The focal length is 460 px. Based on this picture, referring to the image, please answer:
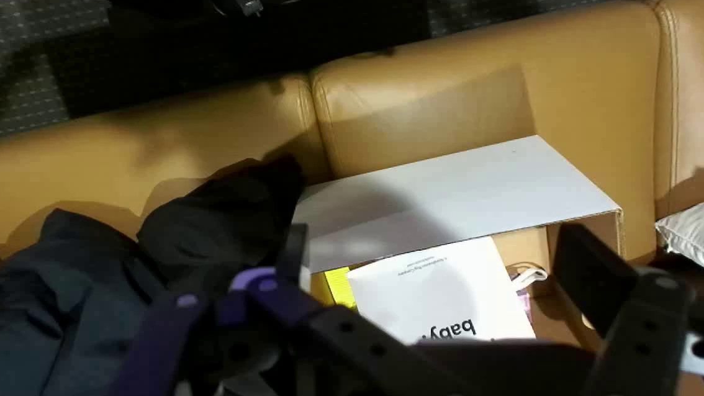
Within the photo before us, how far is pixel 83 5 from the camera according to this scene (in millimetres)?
956

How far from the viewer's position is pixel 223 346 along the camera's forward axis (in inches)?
4.37

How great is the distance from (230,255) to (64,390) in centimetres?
28.6

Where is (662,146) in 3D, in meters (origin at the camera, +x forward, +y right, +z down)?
(0.837, 0.569, -0.095)

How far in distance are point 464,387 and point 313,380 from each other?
36 millimetres

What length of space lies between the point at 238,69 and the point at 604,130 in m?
0.75

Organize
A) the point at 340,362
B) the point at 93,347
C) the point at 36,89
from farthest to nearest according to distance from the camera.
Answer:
the point at 36,89 > the point at 93,347 > the point at 340,362

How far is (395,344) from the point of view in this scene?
0.286 feet

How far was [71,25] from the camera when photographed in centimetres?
96.3

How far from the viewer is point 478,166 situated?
67.2cm

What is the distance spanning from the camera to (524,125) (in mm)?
760

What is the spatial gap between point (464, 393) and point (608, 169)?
882 mm

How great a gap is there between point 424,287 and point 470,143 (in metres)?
0.25

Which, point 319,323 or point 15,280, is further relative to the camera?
point 15,280

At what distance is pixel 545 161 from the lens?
0.63m

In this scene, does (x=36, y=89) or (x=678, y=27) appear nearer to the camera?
(x=678, y=27)

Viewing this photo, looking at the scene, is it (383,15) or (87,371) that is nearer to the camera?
(87,371)

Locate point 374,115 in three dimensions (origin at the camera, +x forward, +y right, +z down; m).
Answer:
(0.737, 0.037, -0.134)

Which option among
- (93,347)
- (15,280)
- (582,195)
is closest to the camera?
(582,195)

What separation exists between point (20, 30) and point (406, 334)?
100.0cm

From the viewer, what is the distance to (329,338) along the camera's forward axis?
88 mm

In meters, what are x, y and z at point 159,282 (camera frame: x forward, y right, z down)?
(0.655, -0.277, 0.121)

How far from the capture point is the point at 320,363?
9.0cm
